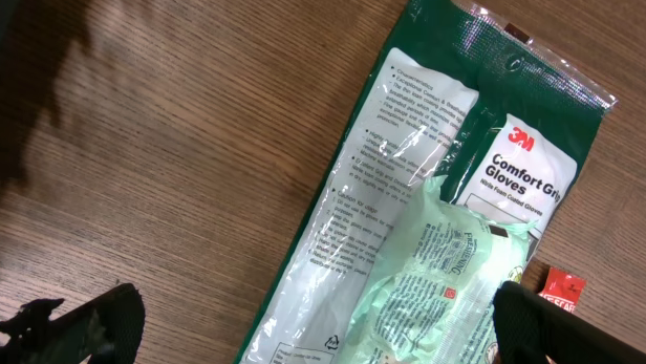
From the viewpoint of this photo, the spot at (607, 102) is 20 cm away.
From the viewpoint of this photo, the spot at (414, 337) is 16 cm away.
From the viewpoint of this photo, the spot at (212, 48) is 17 cm away.
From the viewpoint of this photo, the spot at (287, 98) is 17 cm away.
